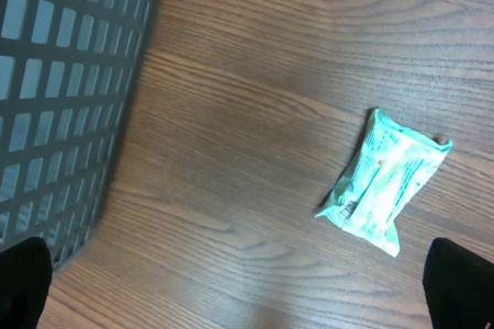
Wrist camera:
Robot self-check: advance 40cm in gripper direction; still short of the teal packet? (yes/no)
No.
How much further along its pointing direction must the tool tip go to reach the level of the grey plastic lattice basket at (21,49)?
13.6cm.
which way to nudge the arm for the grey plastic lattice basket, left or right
Left.
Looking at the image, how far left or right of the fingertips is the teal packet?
Right: 15.7cm.
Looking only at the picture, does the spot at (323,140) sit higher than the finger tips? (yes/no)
Yes.
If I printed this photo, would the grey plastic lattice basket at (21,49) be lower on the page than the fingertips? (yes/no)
No.
